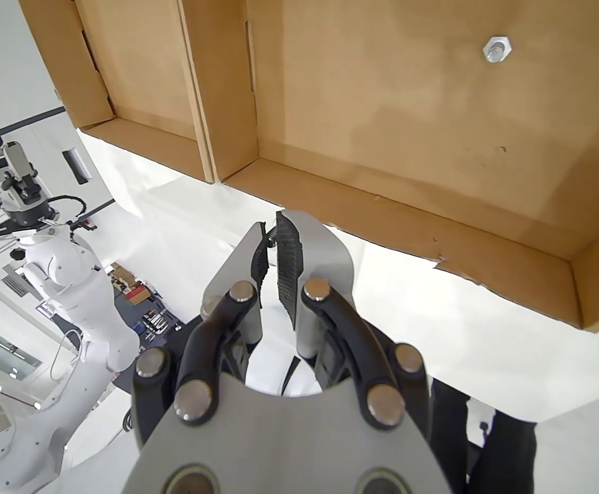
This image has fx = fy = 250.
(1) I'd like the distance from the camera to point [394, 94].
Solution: ~18.2 centimeters
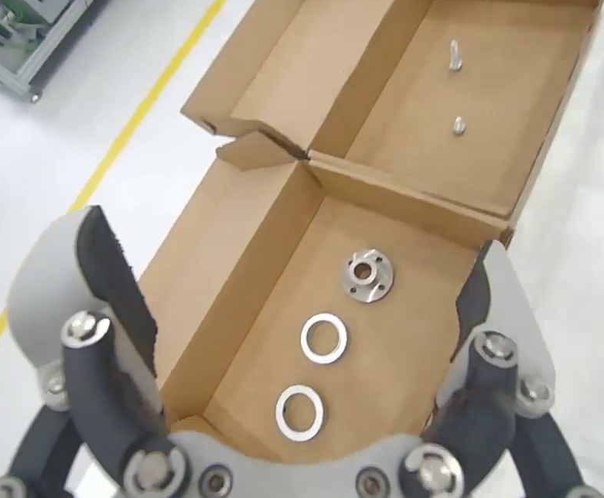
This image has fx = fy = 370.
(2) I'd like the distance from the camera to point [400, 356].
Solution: ~35.6 centimeters
